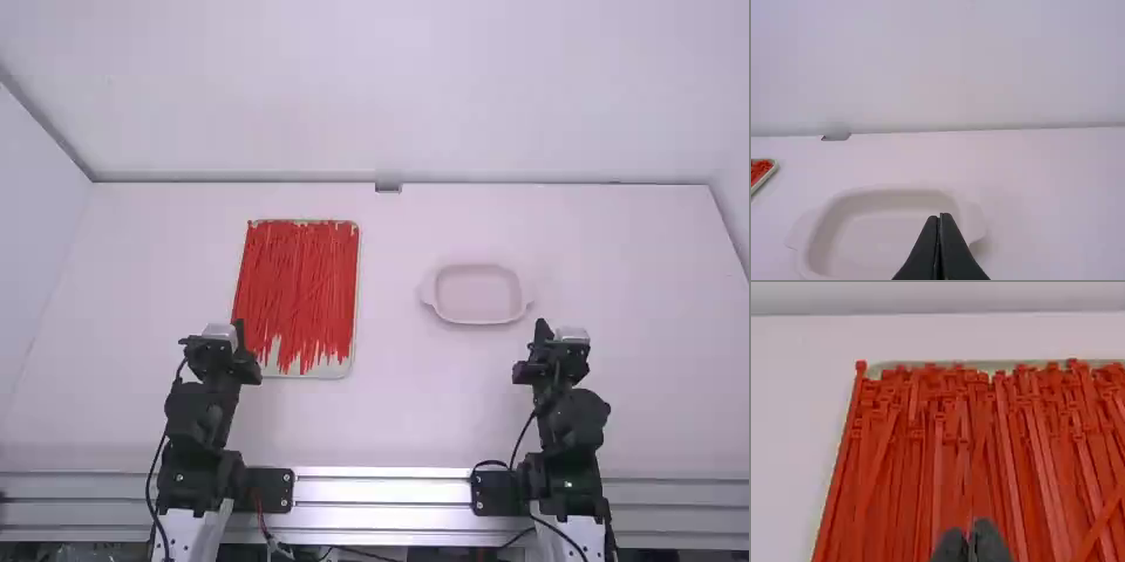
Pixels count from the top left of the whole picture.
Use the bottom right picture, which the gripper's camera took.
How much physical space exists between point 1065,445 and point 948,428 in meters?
0.086

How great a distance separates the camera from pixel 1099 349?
49.2cm

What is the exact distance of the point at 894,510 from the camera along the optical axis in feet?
1.091

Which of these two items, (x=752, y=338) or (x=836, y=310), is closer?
(x=752, y=338)

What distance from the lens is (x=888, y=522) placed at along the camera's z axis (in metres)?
0.326

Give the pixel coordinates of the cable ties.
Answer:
(1035, 492)

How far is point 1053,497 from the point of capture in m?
0.334

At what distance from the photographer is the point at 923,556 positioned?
0.306 m

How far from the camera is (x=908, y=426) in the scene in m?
0.392

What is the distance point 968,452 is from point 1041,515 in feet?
0.238

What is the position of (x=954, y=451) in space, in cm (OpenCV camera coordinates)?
(1.2, 2.0, 37.2)

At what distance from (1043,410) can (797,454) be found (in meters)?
0.189

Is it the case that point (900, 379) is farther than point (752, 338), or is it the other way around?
point (752, 338)

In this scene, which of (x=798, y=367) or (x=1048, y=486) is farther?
(x=798, y=367)

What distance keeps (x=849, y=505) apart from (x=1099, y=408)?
206 millimetres

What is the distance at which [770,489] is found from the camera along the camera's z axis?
36.0 cm

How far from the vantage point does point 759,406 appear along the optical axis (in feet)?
1.418

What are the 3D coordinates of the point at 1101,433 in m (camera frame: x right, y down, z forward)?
(0.123, 0.008, 0.380)
